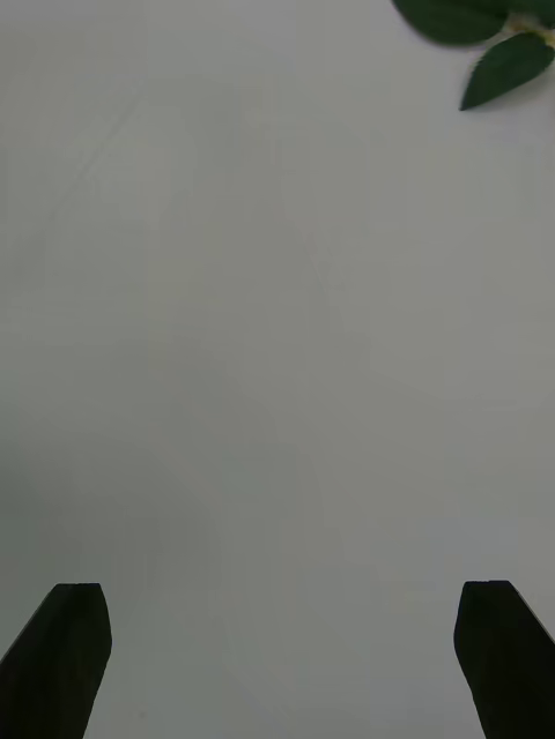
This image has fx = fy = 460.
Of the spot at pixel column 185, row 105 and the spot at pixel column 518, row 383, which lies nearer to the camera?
spot at pixel column 518, row 383
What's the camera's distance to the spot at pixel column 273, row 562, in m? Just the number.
0.241
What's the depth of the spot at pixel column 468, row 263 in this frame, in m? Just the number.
0.250
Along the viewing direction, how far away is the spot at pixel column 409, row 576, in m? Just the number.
0.233
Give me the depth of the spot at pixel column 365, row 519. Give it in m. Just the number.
0.239
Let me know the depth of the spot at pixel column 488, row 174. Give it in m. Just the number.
0.255
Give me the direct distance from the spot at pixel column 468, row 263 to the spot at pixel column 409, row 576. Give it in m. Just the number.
0.171
